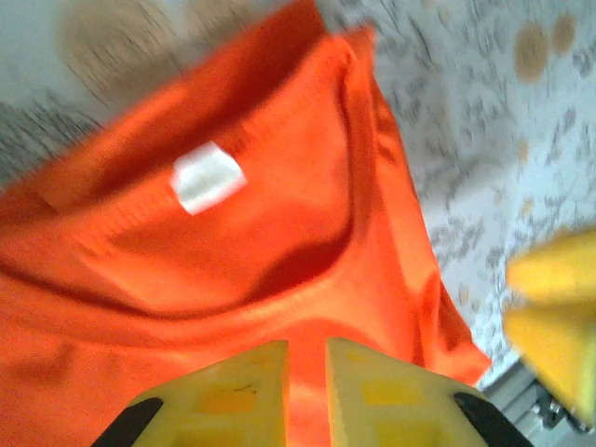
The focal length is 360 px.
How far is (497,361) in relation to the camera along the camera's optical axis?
12.26 inches

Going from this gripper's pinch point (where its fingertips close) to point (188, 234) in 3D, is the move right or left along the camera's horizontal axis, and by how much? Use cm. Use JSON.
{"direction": "left", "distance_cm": 4.6}

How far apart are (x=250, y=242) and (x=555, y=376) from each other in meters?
0.124

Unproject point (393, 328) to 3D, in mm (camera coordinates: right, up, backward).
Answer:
(53, -60, -208)

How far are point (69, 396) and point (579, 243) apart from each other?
0.743 feet

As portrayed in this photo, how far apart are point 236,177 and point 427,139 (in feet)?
0.435

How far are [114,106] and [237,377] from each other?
11.5 cm

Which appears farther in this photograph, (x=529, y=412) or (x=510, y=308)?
(x=529, y=412)

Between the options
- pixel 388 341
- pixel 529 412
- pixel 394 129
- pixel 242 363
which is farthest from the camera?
pixel 529 412

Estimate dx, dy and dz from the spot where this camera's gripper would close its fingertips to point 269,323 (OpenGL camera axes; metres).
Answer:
(-0.016, -0.009, -0.066)

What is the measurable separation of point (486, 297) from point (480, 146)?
11.9cm

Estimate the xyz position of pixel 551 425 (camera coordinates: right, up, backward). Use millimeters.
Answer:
(260, -209, -373)

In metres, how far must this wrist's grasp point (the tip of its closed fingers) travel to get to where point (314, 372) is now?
0.089

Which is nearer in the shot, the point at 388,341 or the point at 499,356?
the point at 388,341

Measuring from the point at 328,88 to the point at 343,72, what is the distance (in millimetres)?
10

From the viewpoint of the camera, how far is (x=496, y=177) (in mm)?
259

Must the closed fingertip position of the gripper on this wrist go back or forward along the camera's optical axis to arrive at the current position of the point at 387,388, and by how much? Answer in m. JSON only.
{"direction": "back", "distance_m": 0.022}

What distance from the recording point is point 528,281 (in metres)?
0.181

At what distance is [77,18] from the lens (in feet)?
0.415

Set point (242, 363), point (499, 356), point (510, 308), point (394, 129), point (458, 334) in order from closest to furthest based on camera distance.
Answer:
point (242, 363) → point (510, 308) → point (394, 129) → point (458, 334) → point (499, 356)

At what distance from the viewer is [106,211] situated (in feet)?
0.426

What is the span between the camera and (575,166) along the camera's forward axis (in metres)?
0.310

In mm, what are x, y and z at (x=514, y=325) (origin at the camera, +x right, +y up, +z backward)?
(83, -39, -139)

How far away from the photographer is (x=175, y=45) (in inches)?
5.63

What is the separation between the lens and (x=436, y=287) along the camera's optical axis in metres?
0.222

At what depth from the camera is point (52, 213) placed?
0.412 feet

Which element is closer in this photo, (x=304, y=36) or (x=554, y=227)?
(x=304, y=36)
